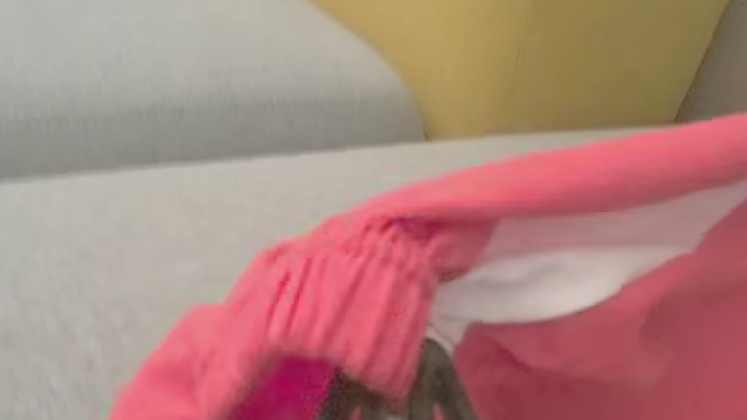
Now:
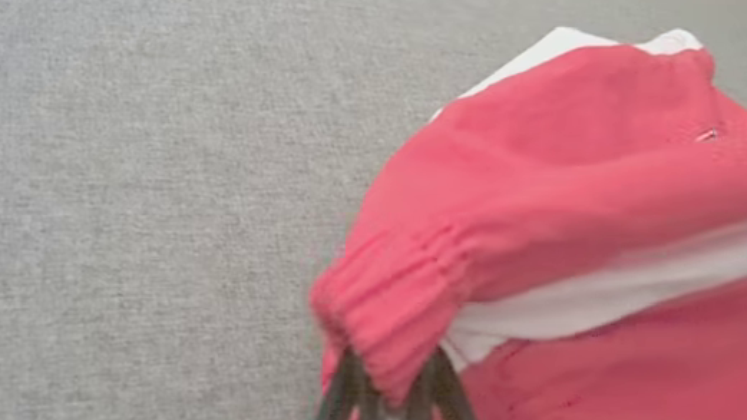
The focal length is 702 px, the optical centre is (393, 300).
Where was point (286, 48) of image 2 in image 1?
[39, 324]
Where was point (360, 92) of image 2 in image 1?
[121, 349]
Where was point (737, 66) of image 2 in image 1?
hidden
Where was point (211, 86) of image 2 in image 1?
out of view
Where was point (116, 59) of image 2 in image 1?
out of view
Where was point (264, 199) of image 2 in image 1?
out of view
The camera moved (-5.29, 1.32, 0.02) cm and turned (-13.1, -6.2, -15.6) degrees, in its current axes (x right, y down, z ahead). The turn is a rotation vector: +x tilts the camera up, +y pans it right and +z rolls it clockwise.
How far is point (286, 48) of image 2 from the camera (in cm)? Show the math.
Same point in image 1: (39, 324)
Lens distortion: small
Without the rotation = (39, 324) rotated by (13.1, 6.2, 15.6) degrees = (147, 81)
Parallax in x = 147 - 286 = -139 px
Pixels from centre = 147 - 393 = -246 px
Depth = (focal length * move right - pixels from centre * move ahead) / parallax = (702 * (-5.29) - (-246) * 0.02) / (-139) = (-3713.58 - (-4.92)) / (-139) = -3708.66 / (-139) = 26.7 cm
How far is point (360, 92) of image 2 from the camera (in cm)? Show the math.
Same point in image 1: (121, 349)
Lens distortion: small
Without the rotation = (121, 349) rotated by (13.1, 6.2, 15.6) degrees = (218, 126)
Parallax in x = 218 - 360 = -142 px
Pixels from centre = 218 - 393 = -175 px
Depth = (focal length * move right - pixels from centre * move ahead) / parallax = (702 * (-5.29) - (-175) * 0.02) / (-142) = (-3713.58 - (-3.5)) / (-142) = -3710.08 / (-142) = 26.1 cm
